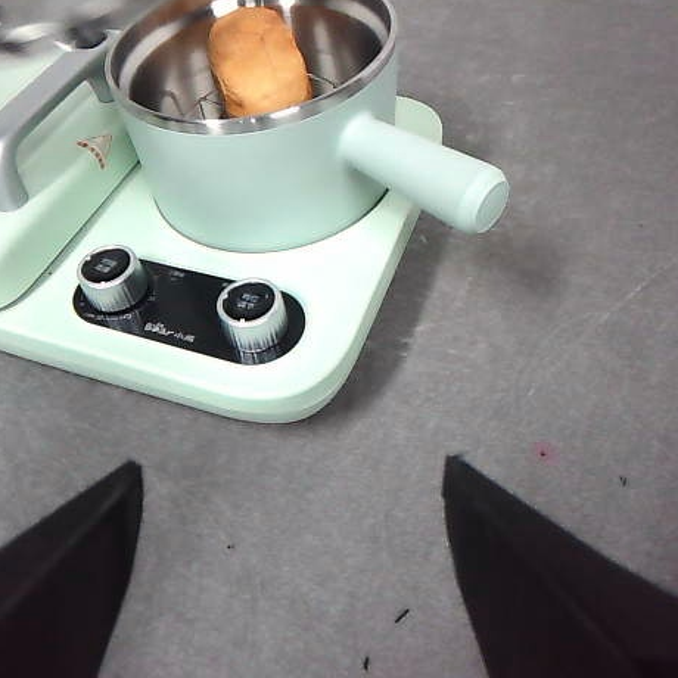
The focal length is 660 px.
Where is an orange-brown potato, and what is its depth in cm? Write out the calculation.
Pixel: (260, 59)
Edge pixels: (213, 74), (299, 46)
Span in the image = √((299 − 213)² + (74 − 46)²) = 90 px
Actual span ≈ 4.9 cm
Distance = focal length × actual span / span in the image = 660 × 4.9 / 90 = 35.9 cm
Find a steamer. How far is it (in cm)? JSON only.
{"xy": [264, 164], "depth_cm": 32.6}
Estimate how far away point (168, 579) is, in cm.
31.8
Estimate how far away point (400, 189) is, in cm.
31.7
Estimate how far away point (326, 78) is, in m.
0.393
